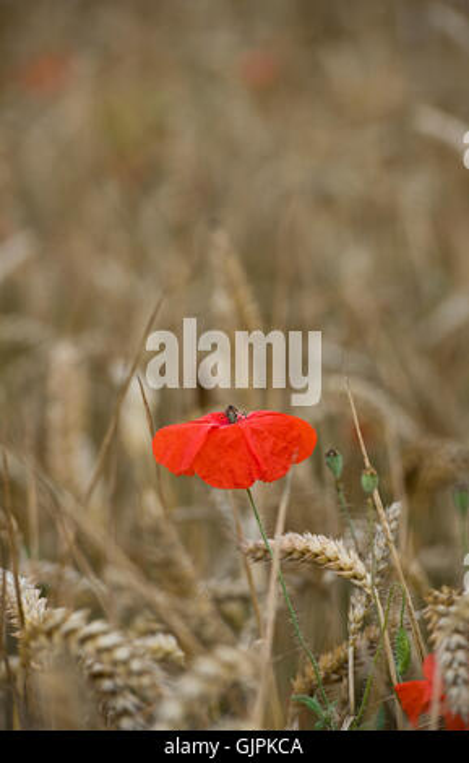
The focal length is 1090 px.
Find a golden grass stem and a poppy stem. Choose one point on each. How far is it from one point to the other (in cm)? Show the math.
Golden grass stem: pixel (388, 536), depth: about 46.3 cm
Poppy stem: pixel (291, 607), depth: about 45.7 cm
Gap across the image: about 5.1 cm
Depth gap = 46.3 - 45.7 = 0.6 cm
Total distance = sqrt(gap across the image^2 + depth gap^2) = sqrt(5.1^2 + 0.6^2) = 5.1 cm
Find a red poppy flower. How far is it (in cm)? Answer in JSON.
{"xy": [236, 447], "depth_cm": 45.1}
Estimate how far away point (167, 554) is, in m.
0.627
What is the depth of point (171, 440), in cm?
46.0
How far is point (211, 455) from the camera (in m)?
0.454
